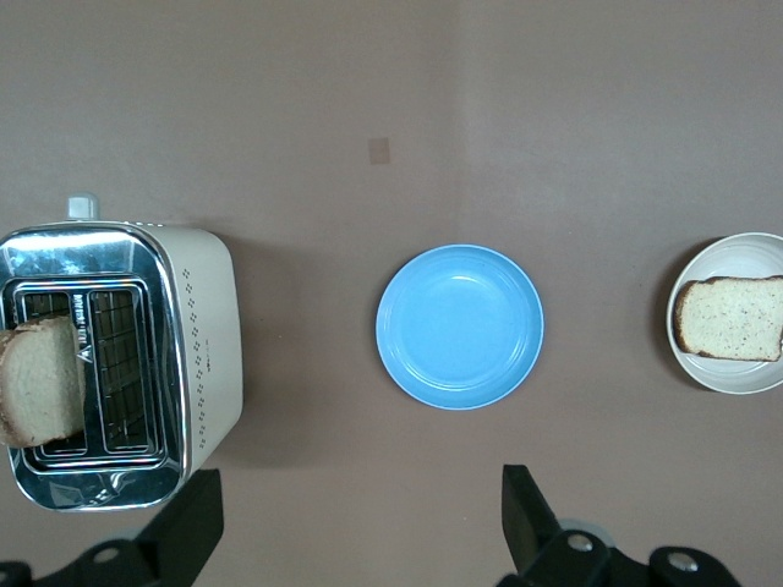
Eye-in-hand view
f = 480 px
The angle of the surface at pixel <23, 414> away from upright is 17°.
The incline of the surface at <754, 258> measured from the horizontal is 8°.
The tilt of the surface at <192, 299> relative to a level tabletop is 88°.
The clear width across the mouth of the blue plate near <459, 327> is 0.18 m.
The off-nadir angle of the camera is 6°.
